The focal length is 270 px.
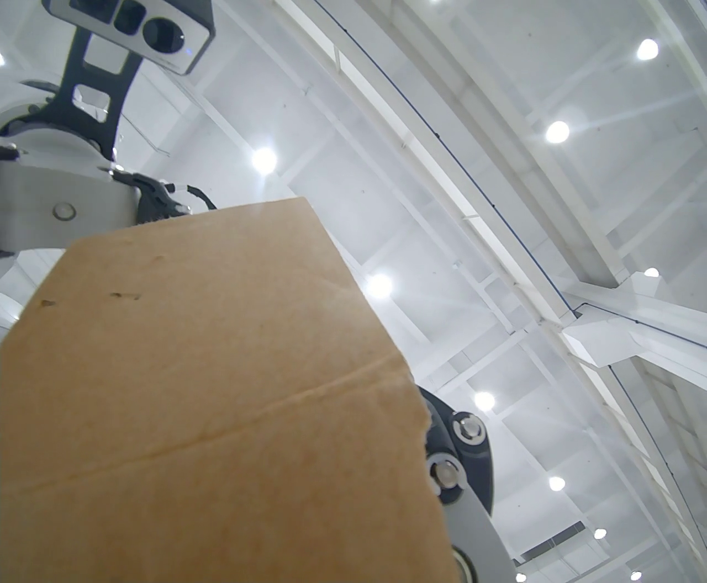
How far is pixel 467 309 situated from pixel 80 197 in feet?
20.060

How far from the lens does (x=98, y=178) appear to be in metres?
0.108

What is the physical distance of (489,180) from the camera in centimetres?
424.1

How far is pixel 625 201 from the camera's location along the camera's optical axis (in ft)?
11.765

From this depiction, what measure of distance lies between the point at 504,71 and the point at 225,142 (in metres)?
5.048

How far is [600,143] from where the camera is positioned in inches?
134.79

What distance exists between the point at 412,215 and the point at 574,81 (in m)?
2.957

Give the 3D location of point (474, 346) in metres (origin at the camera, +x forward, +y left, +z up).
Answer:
(5.454, -2.720, -0.997)

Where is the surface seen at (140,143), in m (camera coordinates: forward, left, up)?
(5.250, 4.269, 3.245)

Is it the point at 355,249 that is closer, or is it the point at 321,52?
the point at 321,52

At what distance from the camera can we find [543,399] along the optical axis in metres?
5.024

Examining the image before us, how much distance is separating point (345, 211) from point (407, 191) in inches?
52.65

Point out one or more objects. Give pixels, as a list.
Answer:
- carton (209, 386)

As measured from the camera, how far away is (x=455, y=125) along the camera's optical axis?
404.4 cm

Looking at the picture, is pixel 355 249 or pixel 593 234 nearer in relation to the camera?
pixel 593 234

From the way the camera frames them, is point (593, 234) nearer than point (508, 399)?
Yes

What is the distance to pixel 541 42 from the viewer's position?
3179 mm

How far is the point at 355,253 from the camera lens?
5.842 meters
